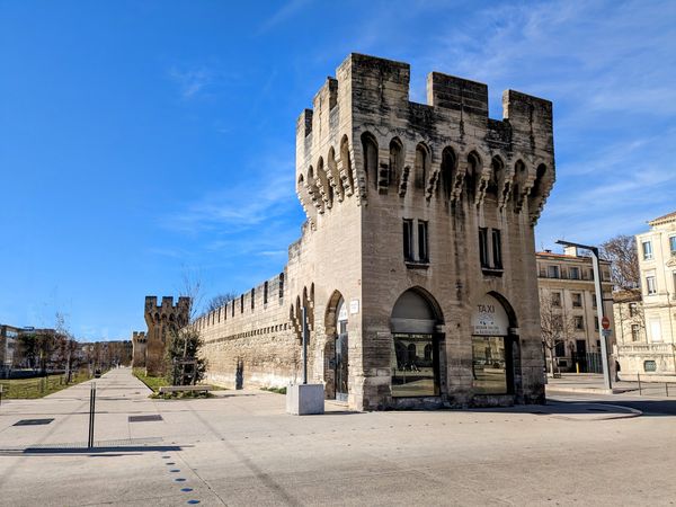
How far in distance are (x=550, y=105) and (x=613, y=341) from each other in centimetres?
5829

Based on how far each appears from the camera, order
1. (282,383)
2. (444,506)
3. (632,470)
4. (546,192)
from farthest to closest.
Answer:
(282,383)
(546,192)
(632,470)
(444,506)

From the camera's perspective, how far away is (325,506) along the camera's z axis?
6.45m

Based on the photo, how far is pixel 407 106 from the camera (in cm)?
1834

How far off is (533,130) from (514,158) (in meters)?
1.70

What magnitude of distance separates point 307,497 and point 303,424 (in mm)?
7078

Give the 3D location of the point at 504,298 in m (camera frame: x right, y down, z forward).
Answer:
(5.92, 1.59, 19.77)

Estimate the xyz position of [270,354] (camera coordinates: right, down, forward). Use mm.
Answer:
(-3555, 5348, 29422)

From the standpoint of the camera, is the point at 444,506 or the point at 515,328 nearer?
the point at 444,506

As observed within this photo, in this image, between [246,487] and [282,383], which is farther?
[282,383]

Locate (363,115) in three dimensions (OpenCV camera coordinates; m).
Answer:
(0.80, -4.36, 17.53)

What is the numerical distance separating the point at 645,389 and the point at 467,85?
809 inches

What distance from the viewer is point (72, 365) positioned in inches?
2335

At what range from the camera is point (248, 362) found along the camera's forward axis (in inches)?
1359

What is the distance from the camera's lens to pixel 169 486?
7406 mm

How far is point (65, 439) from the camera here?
11.5 m

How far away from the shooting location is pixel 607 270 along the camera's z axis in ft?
225

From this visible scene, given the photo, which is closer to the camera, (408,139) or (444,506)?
(444,506)

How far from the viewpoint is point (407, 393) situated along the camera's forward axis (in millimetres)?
17500

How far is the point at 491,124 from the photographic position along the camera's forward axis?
1994 centimetres

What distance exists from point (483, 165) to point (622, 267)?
56.3 meters

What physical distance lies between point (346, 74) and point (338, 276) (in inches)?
260

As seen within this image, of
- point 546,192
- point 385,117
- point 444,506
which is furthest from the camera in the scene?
point 546,192
